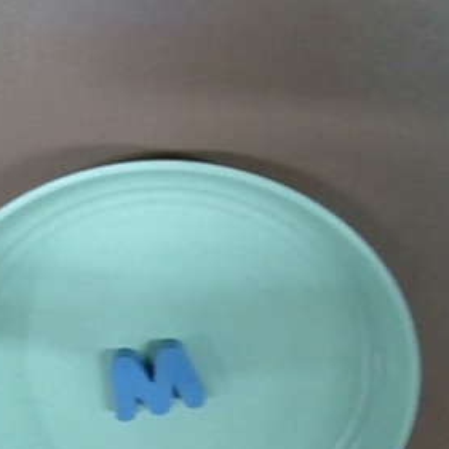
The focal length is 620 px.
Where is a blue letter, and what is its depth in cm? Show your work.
Pixel: (173, 377)
Opposite edges: (113, 386), (193, 371)
Size in pixels = sqrt((193 - 113)**2 + (386 - 371)**2) = 81 px
Physical size ~ 3.4 cm
Distance = focal length * physical size / size in pixels = 620 * 3.4 / 81 = 26.0 cm
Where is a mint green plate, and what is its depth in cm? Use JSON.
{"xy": [135, 253], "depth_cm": 23.9}
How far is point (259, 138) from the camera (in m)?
0.226
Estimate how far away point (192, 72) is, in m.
0.215
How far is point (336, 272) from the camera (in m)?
0.237
